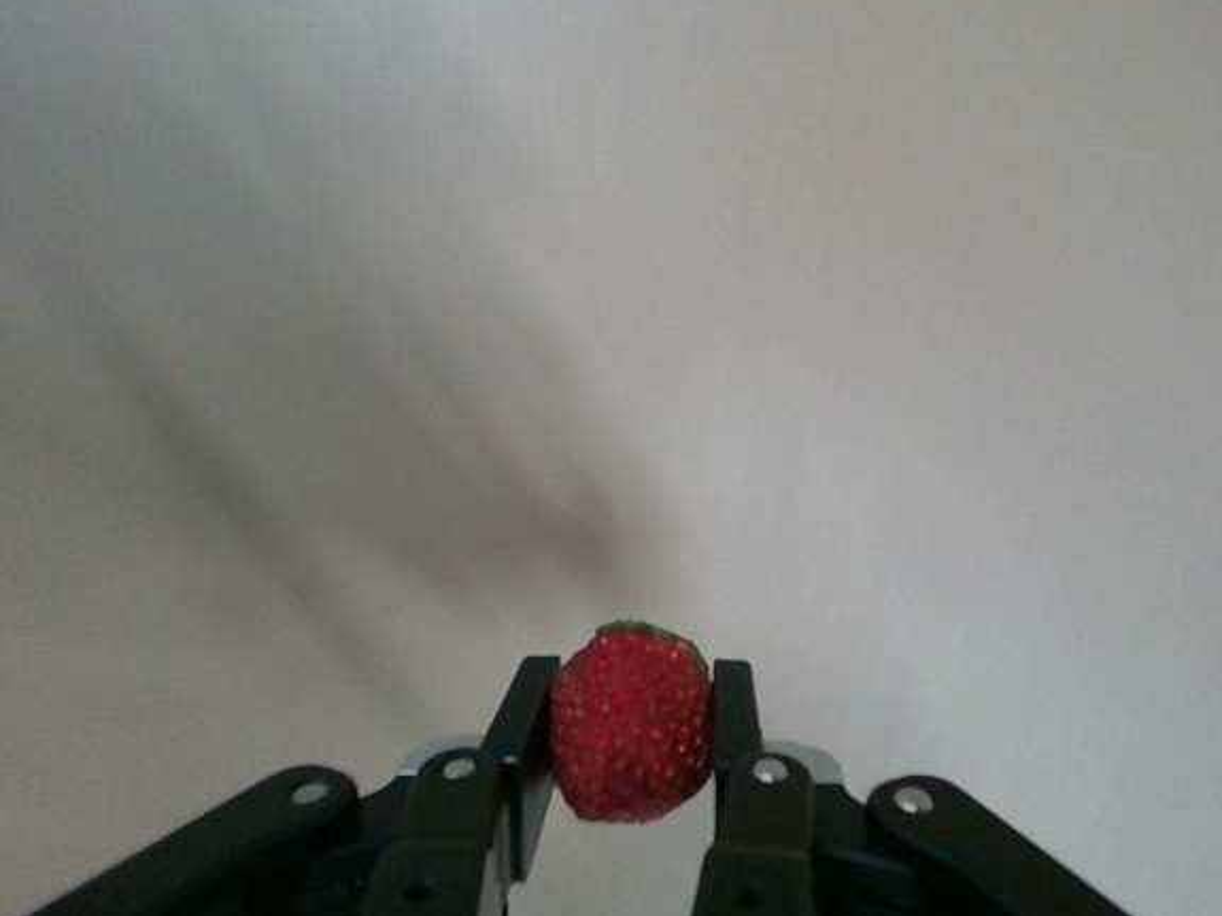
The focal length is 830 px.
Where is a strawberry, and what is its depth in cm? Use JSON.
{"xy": [630, 727], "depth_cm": 13.4}
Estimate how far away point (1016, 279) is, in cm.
20.8
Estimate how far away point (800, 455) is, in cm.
20.5
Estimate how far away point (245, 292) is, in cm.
18.7
